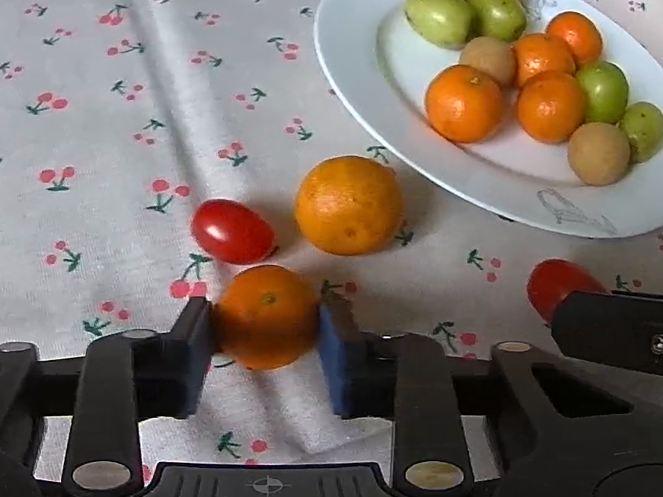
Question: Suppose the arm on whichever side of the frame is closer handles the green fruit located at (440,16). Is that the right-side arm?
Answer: yes

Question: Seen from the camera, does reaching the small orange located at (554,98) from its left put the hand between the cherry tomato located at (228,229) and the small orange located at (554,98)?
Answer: yes

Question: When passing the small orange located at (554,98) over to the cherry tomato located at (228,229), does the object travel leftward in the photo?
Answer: yes

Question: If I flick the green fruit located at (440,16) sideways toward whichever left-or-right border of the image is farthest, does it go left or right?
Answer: left

